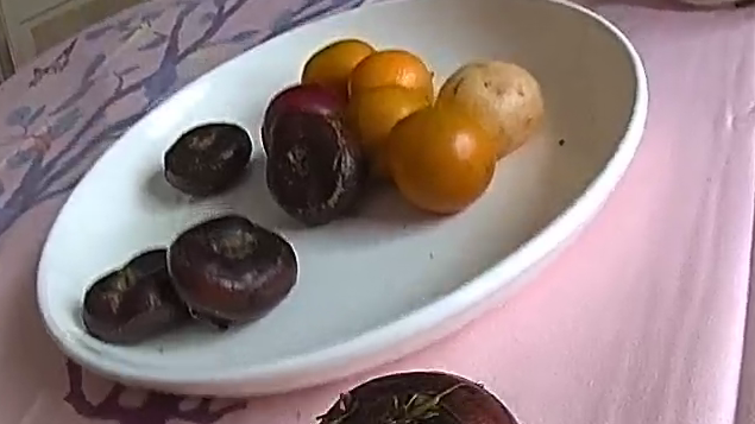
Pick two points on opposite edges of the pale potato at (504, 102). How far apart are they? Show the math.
True span ≈ 3.7 cm
Edge pixels: (462, 66), (537, 131)
Span in pixels = √((537 − 462)² + (131 − 66)²) = 99 px
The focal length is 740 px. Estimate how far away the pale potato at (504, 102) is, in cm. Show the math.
Distance from the camera = focal length × true span / span in pixels = 740 × 3.7 / 99 = 27.7 cm
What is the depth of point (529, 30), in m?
0.322
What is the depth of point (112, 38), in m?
0.623
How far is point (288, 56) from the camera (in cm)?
38.2
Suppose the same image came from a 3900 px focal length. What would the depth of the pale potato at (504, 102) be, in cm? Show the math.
Distance from the camera = focal length × true span / span in pixels = 3900 × 3.7 / 99 = 145.8 cm
